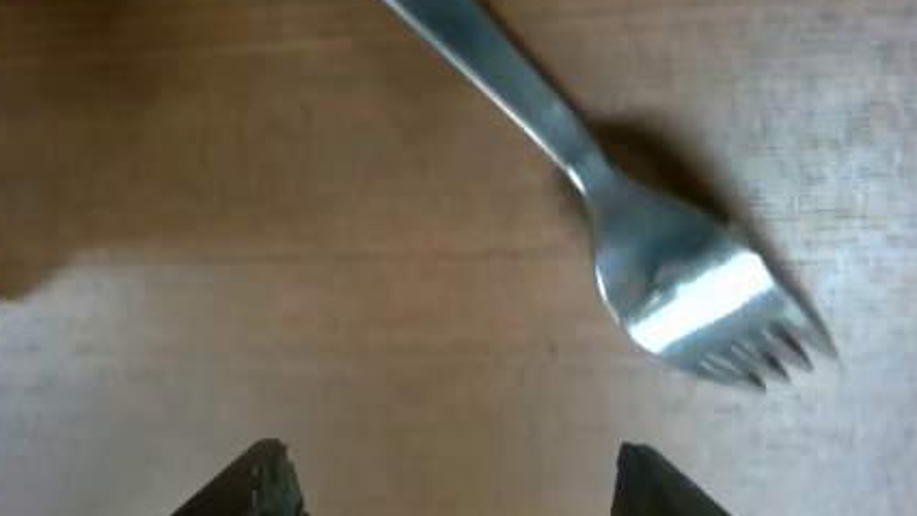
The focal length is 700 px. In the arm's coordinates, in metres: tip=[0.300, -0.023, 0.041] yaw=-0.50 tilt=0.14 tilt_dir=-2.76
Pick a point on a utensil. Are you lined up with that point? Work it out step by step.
Utensil: at (702, 305)
Where the gripper would land: (474, 255)
Gap right in the picture ≈ 0.043 m
Gap up in the picture ≈ -0.002 m
Picture right, in the arm's axes = (cos(yaw), sin(yaw)) = (cos(-0.50), sin(-0.50)) = (0.878, -0.479)
Picture up, in the arm's axes = (-sin(yaw), cos(yaw)) = (0.479, 0.878)
Move = gap right × picture right + gap up × picture up = 0.043 × (0.878, -0.479) + (-0.002) × (0.479, 0.878) = (0.037, -0.022) m
Target = tip + move = (0.300, -0.023) + (0.037, -0.022) = (0.337, -0.045) m
Length of the move = √(0.037² + (-0.022)²) = 0.043 m
Lined up (within 0.02 m)? 0.043 ≥ 0.02, so no
